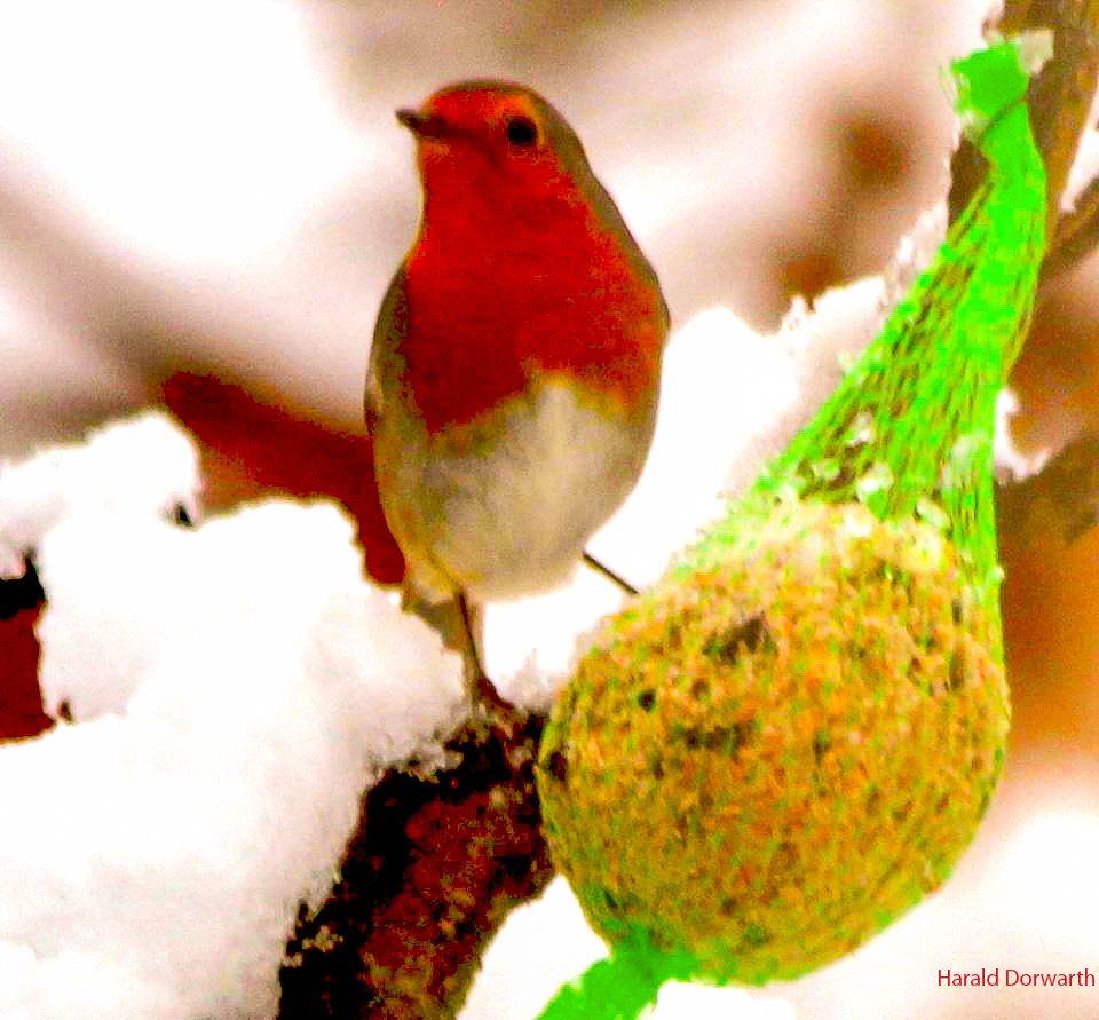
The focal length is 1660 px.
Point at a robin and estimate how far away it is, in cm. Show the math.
Position in the image: (508, 355)
Endpoints: (490, 698), (518, 85)
Apparent size = sqrt((518 - 490)**2 + (698 - 85)**2) = 614 px
Actual size ~ 9.5 cm
Distance = focal length * actual size / apparent size = 1660 * 9.5 / 614 = 25.7 cm
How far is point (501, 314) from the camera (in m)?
0.251
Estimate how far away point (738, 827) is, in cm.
19.7
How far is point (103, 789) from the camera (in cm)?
22.8
